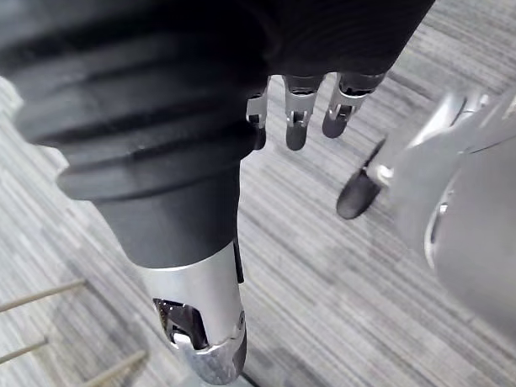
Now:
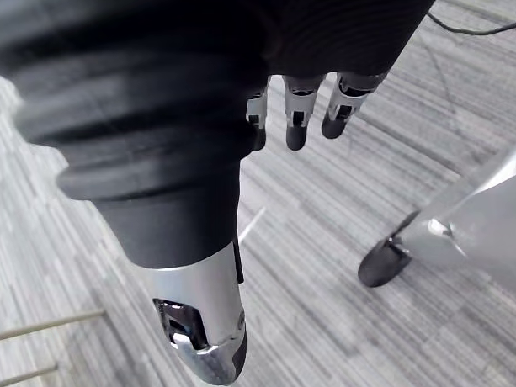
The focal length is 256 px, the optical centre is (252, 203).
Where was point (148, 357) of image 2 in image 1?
[140, 315]
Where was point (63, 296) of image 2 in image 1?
[38, 272]
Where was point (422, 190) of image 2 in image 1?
[394, 118]
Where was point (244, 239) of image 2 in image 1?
hidden
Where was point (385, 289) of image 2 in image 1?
[360, 220]
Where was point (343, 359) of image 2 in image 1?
[326, 287]
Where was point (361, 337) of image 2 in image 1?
[341, 266]
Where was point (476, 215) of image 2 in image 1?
moved
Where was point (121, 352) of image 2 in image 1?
[111, 315]
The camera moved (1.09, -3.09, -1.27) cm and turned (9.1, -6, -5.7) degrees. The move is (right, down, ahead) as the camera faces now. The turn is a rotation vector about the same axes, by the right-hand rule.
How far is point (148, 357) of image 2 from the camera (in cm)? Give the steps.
In image 1: (140, 315)
Lens distortion: small
Without the rotation = (140, 315) rotated by (-9.1, 6, 5.7) degrees = (150, 350)
Shift in y = 350 - 357 = -7 px, too small to triangulate
Depth ≈ 82.1 cm
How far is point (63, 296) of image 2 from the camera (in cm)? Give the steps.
In image 1: (38, 272)
Lens distortion: small
Without the rotation = (38, 272) rotated by (-9.1, 6, 5.7) degrees = (64, 290)
Shift in y = 290 - 296 = -6 px, too small to triangulate
Depth ≈ 109.1 cm
